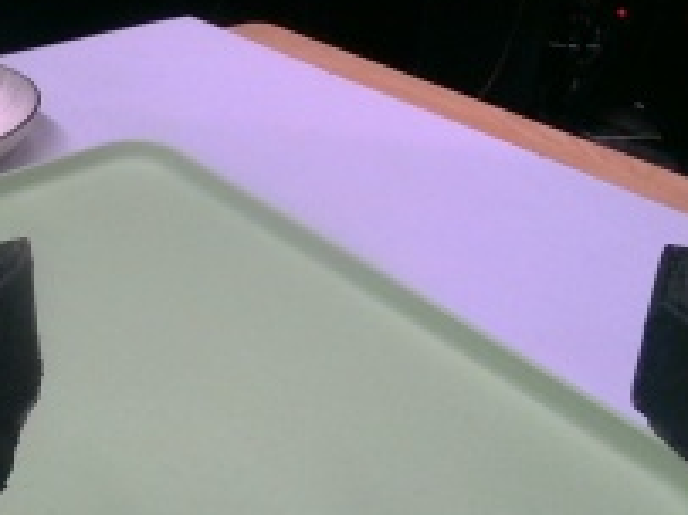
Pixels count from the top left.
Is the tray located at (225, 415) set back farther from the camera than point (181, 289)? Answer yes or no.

no

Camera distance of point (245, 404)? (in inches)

11.6 in

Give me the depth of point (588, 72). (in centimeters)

206.4 cm

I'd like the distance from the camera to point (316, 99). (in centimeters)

56.9 cm

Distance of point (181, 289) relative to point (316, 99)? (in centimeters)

26.3 cm

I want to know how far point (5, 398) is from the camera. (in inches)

3.3 in

